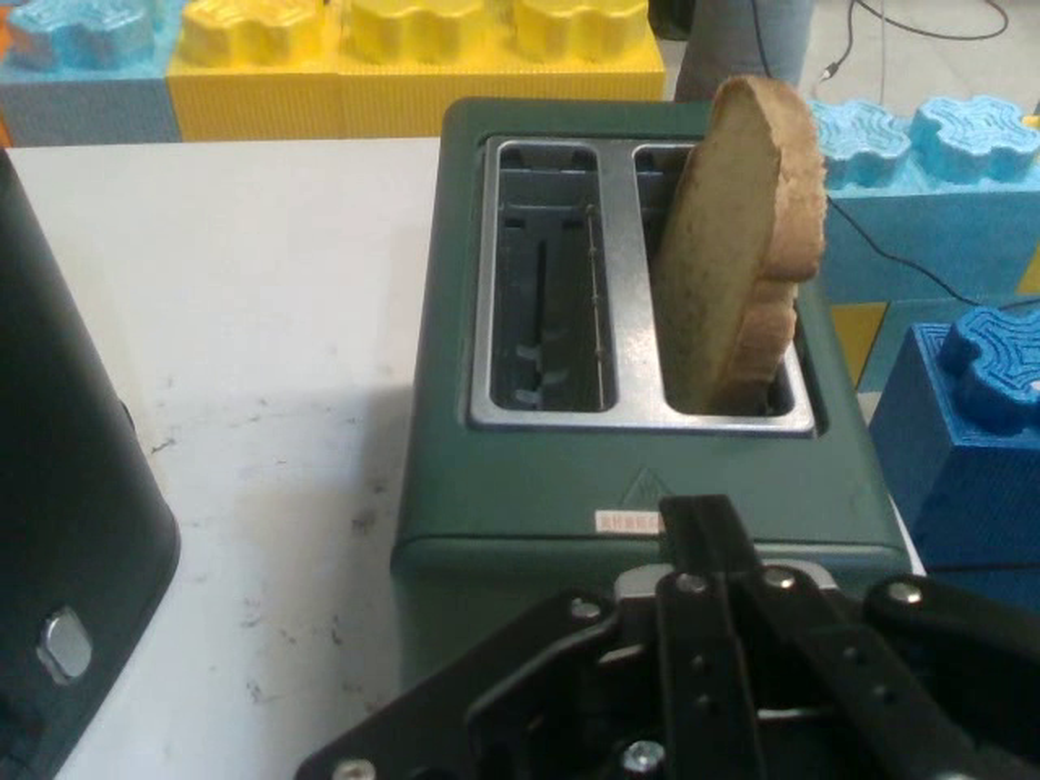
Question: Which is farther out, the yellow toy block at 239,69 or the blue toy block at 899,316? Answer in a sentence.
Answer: It's the blue toy block.

